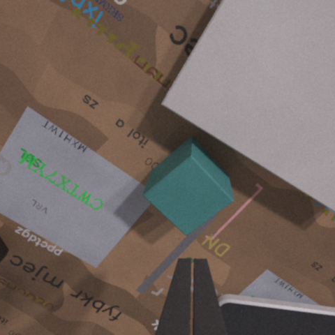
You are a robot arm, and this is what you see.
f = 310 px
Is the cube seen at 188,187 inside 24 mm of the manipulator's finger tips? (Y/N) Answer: N
